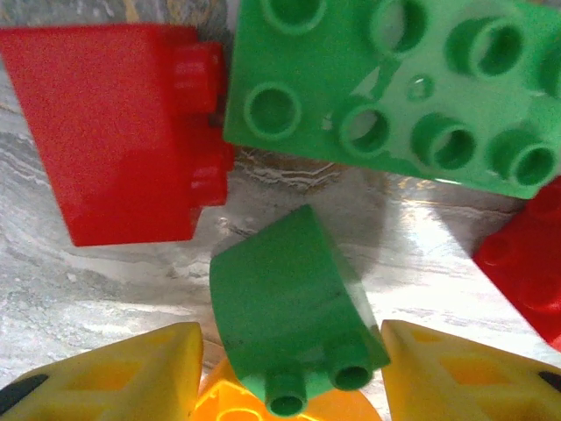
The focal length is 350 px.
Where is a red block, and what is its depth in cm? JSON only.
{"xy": [117, 100], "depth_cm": 4.5}
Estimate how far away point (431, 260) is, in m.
0.099
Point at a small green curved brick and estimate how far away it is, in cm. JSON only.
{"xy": [296, 324], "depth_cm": 7.4}
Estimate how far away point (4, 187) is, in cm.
8.2
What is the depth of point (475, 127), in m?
0.061
